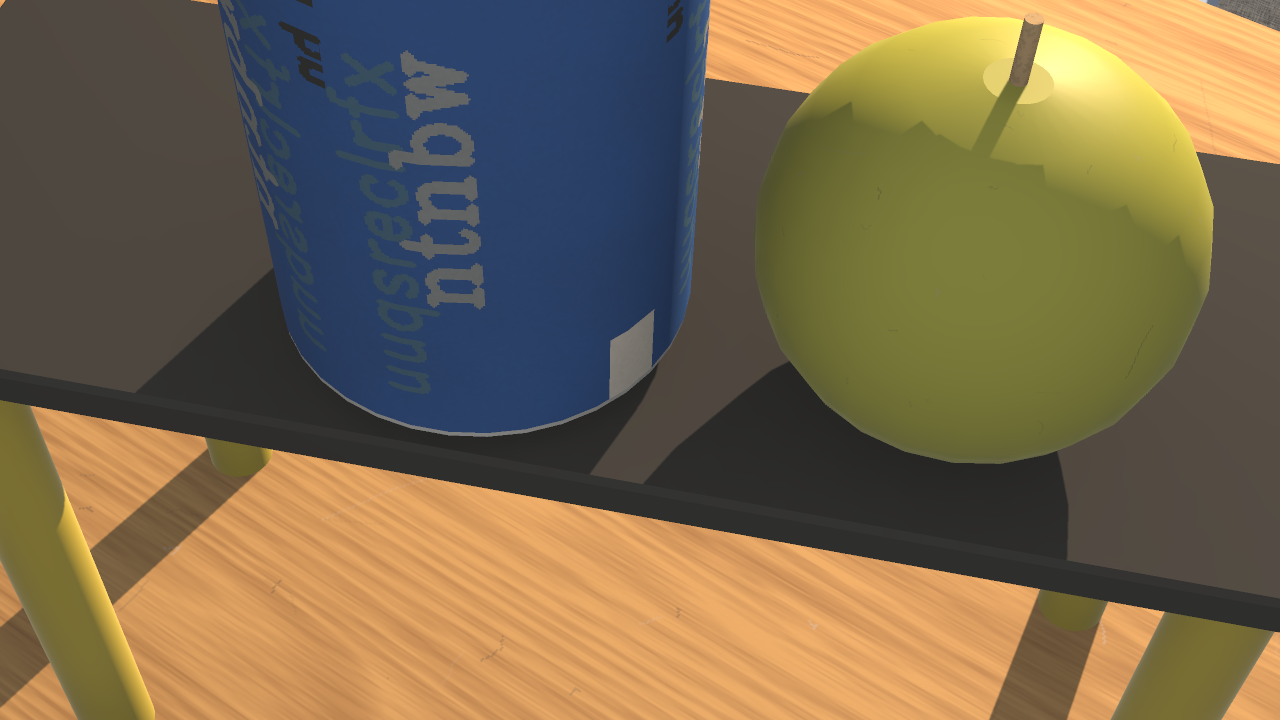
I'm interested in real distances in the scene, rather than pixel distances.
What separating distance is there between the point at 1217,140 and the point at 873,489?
30.6cm

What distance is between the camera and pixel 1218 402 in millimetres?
259

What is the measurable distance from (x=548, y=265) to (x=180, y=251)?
8.4 cm

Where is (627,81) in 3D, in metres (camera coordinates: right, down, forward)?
(-0.002, -0.035, 0.205)

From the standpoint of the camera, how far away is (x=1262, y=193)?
11.44 inches

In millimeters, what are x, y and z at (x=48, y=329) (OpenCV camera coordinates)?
(-95, -5, 263)

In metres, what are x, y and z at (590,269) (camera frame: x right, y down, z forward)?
(-0.007, -0.012, 0.225)

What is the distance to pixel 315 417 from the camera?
9.95 inches

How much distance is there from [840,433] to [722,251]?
0.042 metres

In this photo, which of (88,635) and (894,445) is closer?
(894,445)

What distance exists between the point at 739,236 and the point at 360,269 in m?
0.080

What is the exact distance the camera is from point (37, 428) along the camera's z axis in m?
0.291

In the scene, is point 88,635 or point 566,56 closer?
point 566,56

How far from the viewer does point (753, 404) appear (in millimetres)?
257

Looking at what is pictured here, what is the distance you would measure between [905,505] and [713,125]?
88 millimetres

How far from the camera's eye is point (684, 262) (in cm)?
24.9

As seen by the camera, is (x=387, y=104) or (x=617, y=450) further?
(x=617, y=450)

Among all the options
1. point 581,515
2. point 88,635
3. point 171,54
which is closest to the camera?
point 171,54

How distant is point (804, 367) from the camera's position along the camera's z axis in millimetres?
232

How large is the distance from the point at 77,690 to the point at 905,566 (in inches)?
7.53

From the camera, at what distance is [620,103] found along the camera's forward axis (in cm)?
20.6

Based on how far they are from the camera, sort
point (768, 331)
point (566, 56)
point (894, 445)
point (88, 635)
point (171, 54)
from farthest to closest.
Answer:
point (88, 635) → point (171, 54) → point (768, 331) → point (894, 445) → point (566, 56)

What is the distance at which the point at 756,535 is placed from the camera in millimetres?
248
